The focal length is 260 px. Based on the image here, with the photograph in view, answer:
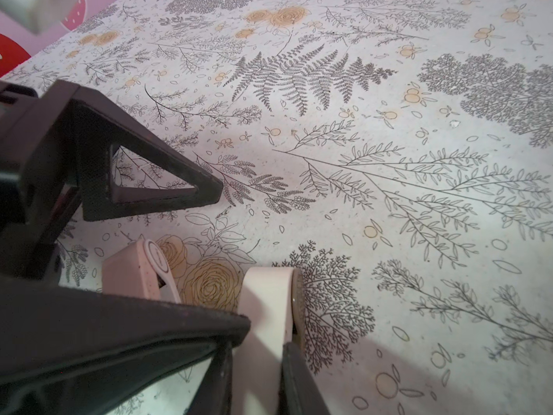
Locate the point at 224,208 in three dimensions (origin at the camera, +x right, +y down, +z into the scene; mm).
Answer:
(-37, 1, 183)

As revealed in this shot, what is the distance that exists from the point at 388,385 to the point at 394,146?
0.138 meters

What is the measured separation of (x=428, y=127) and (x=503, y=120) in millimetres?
45

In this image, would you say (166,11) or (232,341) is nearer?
(232,341)

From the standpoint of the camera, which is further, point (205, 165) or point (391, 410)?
point (205, 165)

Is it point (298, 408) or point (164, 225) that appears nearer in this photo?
point (298, 408)

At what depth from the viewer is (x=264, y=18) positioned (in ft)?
1.078

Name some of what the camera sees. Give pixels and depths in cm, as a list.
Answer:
- stapler (267,301): 11.0 cm

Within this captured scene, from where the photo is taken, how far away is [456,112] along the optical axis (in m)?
0.199

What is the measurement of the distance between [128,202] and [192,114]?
13.4 cm

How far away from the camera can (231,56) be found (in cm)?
29.3

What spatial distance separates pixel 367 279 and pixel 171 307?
0.106 meters

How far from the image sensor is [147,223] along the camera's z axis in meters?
0.186

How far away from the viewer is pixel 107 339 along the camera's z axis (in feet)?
0.193

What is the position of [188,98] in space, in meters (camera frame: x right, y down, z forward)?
(-0.091, -0.103, 0.262)

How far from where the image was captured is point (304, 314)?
0.137m

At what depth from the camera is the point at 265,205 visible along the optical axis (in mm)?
180

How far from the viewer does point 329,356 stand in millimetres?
127
